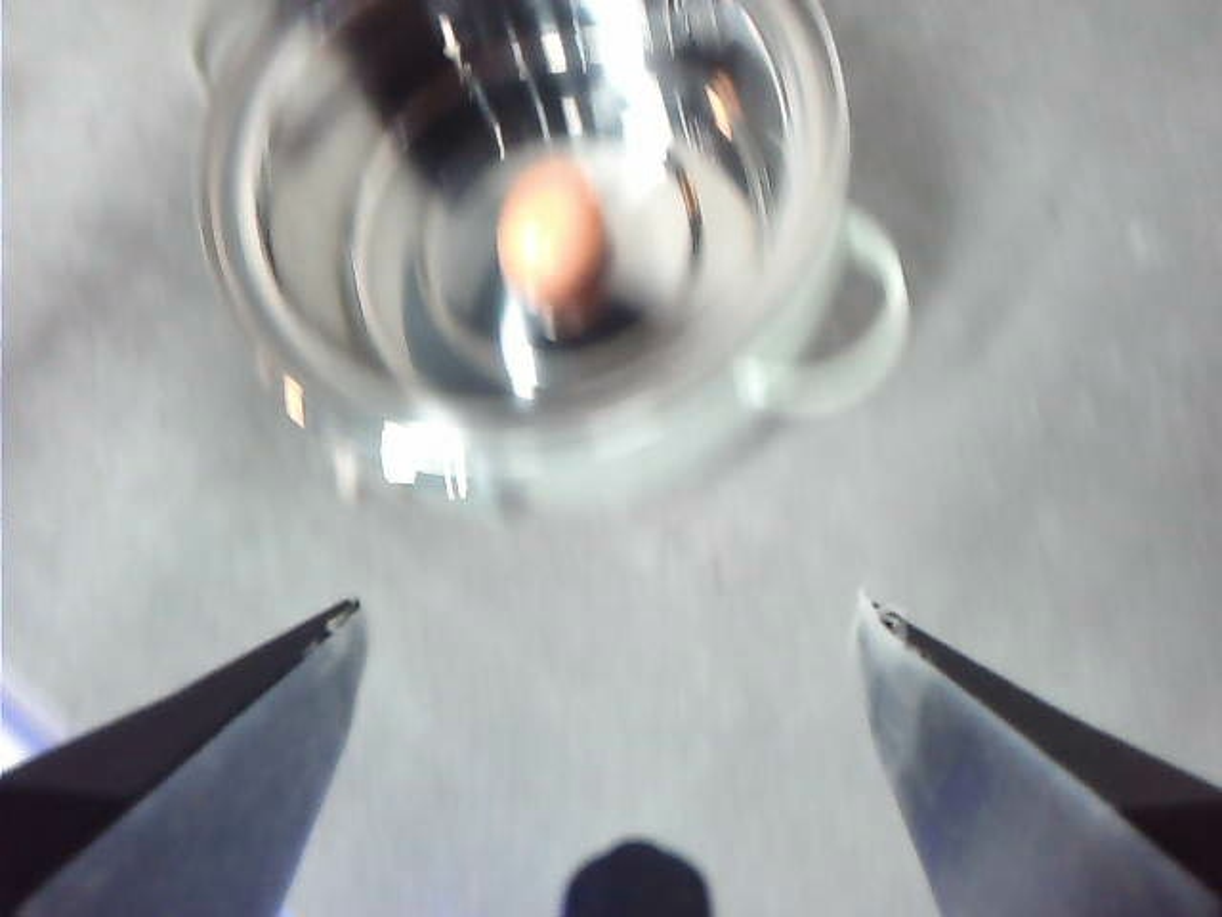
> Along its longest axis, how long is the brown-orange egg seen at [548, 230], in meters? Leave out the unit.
0.079
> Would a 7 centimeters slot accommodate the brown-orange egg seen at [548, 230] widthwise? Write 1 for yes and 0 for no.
1
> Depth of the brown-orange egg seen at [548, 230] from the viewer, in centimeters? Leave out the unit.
37.5
